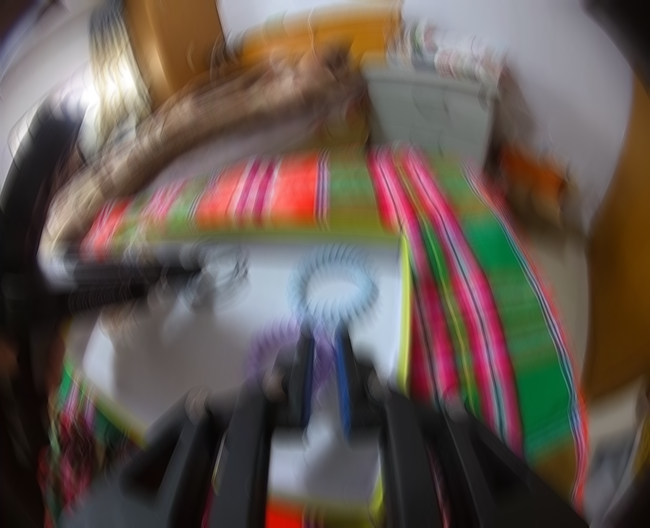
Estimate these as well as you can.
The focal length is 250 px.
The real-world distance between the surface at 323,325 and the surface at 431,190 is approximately 6 inches.
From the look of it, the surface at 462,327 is 5 inches from the camera.
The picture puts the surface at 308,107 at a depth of 21 inches.
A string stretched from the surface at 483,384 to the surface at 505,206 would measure 38 inches.
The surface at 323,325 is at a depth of 6 inches.
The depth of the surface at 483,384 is 4 inches.
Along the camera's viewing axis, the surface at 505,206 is 30 inches out.
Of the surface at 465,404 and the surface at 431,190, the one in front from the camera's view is the surface at 465,404.
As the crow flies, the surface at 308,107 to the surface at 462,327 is 25 inches.
